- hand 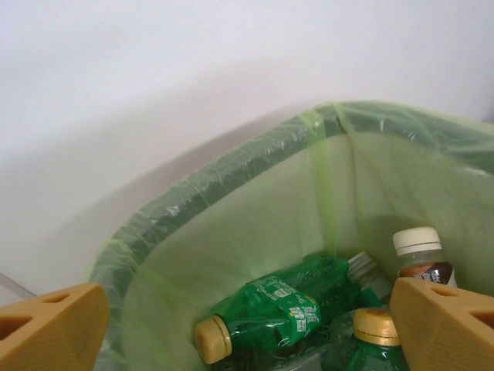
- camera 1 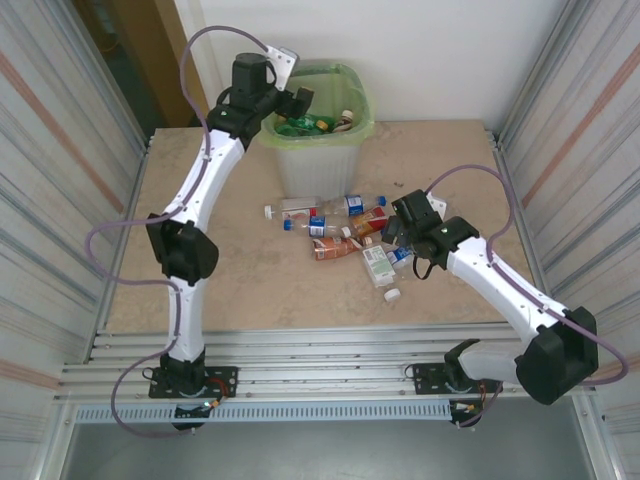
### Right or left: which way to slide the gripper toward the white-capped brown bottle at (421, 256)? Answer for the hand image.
right

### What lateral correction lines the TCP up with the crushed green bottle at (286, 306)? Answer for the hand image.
right by 3.3 cm

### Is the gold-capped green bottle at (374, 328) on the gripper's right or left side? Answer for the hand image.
right

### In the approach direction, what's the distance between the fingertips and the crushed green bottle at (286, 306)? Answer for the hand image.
10.5 cm

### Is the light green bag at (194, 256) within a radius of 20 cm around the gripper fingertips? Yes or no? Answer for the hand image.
yes

